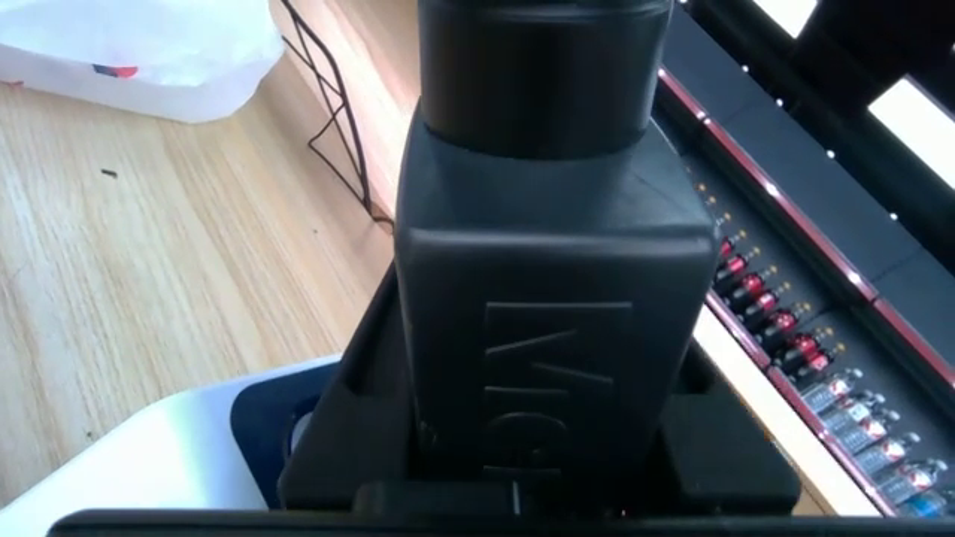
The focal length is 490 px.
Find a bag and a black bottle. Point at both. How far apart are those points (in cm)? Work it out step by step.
Bag: at (167, 58), depth ≈ 21.8 cm
Black bottle: at (555, 230), depth ≈ 5.4 cm
Offset across the image ≈ 17.4 cm
Depth offset = 21.8 - 5.4 = 16.4 cm
Total distance = √(offset across the image² + depth offset²) = √(17.4² + 16.4²) = 23.9 cm
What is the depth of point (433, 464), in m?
0.08
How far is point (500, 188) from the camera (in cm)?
5.9
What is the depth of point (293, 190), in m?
0.37
